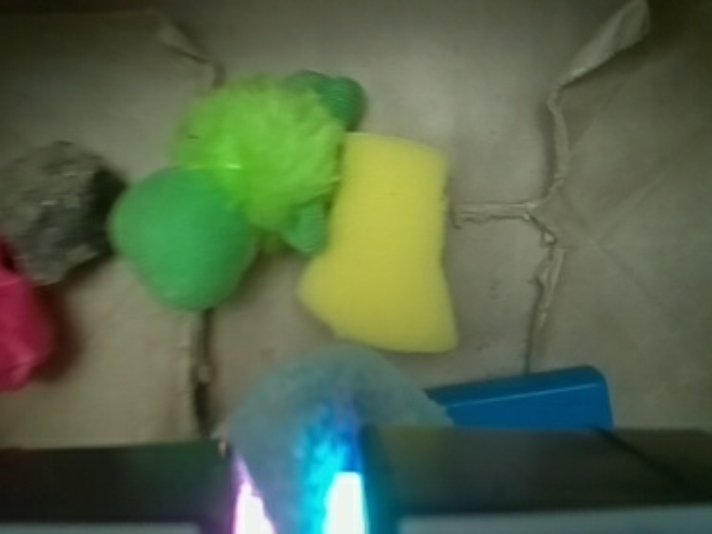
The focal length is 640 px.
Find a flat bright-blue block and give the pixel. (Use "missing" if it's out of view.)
[529, 396]
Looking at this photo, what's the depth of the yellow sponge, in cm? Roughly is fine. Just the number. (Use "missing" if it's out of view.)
16
